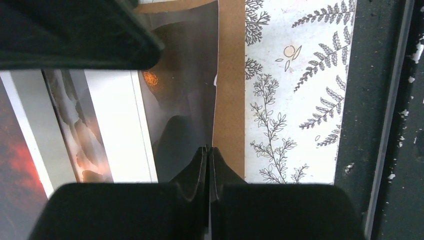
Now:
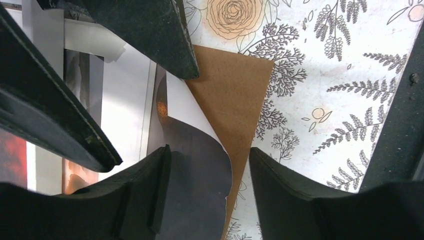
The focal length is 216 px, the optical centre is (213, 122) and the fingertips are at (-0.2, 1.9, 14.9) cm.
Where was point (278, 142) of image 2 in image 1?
[260, 90]
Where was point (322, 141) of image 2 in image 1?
[300, 77]
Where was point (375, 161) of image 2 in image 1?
[353, 84]
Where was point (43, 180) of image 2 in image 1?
[59, 184]
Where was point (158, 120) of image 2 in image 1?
[149, 90]
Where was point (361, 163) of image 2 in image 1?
[339, 88]
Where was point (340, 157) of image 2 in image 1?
[318, 88]
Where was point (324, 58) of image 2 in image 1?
out of view
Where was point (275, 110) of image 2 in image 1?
[249, 60]
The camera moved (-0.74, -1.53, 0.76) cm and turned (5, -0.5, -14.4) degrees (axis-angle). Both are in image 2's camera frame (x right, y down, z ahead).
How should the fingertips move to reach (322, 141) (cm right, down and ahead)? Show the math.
Match in image 1: (300, 77)
Lens distortion: small
Corrected for the turn = (300, 77) rotated by (-5, 0.5, 14.4) degrees = (307, 119)
Disparity in y = 119 − 141 = -22 px
Pixels from centre = 119 − 122 = -3 px
Depth = (focal length × move down − pixels from centre × move ahead) / disparity = (216 × (-1.53) − (-3) × 0.76) / (-22) = (-330.48 − (-2.28)) / (-22) = -328.2 / (-22) = 14.9 cm
Right of the camera = (x − centre x) × depth / focal length = (322 − 213) × 14.9 / 216 = 7.5 cm
Down from the camera = (y − centre y) × depth / focal length = (141 − 122) × 14.9 / 216 = 1.3 cm
From the fingertips = (right, down, depth) − fingertips = (7.5, 1.3, 14.9) − (-0.2, 1.9, 14.9) = (7.7, -0.6, 0.0) cm
Between the fingers? no
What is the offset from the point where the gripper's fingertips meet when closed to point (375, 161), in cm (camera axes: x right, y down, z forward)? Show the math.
Match in image 1: (353, 84)
Lens distortion: small
Corrected for the turn = (353, 84) rotated by (-5, 0.5, 14.4) degrees = (358, 139)
Disparity in y = 139 − 161 = -22 px
Pixels from centre = 139 − 122 = 17 px
Depth = (focal length × move down − pixels from centre × move ahead) / disparity = (216 × (-1.53) − 17 × 0.76) / (-22) = (-330.48 − 12.92) / (-22) = -343.4 / (-22) = 15.6 cm
Right of the camera ≈ 11.9 cm
Down from the camera ≈ 2.9 cm
From the fingertips = (right, down, depth) − fingertips = (11.9, 2.9, 15.6) − (-0.2, 1.9, 14.9) = (12.1, 1.0, 0.7) cm
Between the fingers? no
